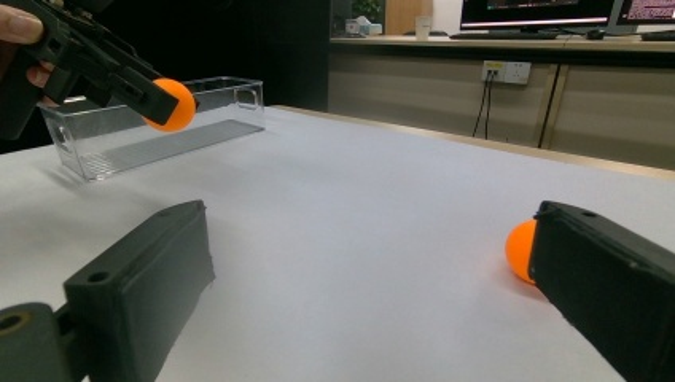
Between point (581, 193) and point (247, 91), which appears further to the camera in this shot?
point (247, 91)

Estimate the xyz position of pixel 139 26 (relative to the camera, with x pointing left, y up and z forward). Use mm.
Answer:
(442, 368, 768)

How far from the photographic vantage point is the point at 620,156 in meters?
1.304

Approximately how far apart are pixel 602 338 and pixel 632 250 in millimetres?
18

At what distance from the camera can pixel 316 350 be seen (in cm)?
17.6

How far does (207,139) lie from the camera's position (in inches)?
18.28

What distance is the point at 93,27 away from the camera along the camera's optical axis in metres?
0.262

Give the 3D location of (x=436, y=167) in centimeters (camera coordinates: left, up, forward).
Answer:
(-11.1, 2.5, 38.4)

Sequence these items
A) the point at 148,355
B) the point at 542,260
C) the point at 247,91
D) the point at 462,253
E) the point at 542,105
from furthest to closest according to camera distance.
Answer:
the point at 542,105
the point at 247,91
the point at 462,253
the point at 542,260
the point at 148,355

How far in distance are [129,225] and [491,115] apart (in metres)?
1.546

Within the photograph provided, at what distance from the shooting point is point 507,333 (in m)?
0.182

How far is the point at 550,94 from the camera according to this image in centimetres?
136.7

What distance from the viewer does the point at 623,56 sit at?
120.1 centimetres

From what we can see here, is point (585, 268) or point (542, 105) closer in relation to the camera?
point (585, 268)

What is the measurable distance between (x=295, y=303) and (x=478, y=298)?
109 millimetres

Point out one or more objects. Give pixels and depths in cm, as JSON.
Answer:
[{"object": "loose ball", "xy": [521, 252], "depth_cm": 20.7}]

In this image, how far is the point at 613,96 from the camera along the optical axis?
1255 millimetres

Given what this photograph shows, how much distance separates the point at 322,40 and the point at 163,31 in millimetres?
608
